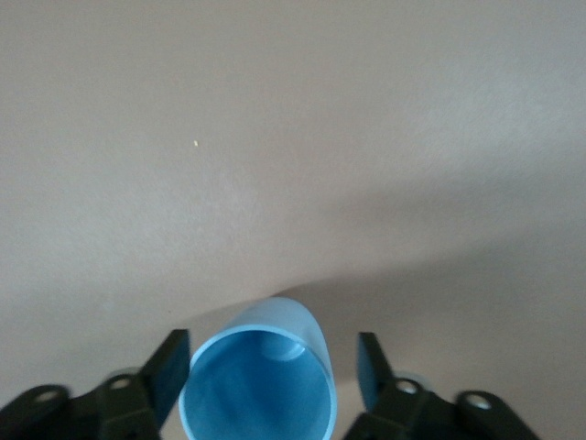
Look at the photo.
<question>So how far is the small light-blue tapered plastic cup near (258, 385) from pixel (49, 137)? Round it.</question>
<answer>25 centimeters</answer>
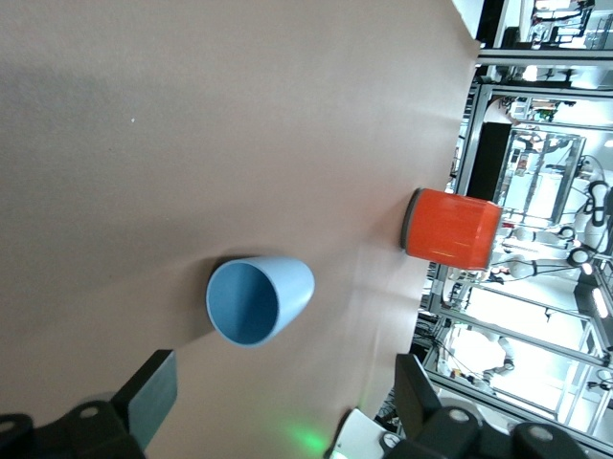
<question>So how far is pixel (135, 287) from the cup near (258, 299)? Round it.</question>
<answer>13 centimeters</answer>
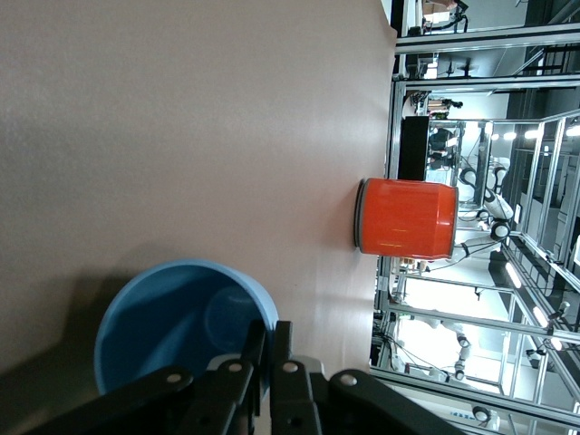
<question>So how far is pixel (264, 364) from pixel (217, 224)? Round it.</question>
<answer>13 centimeters</answer>
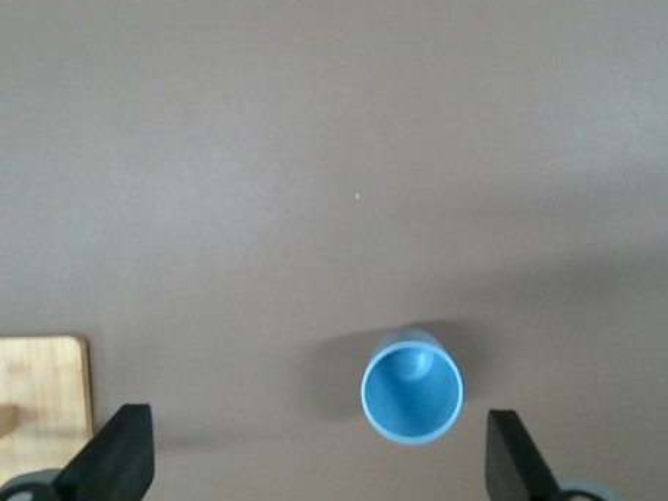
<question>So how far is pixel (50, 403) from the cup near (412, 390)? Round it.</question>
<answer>35 centimeters</answer>
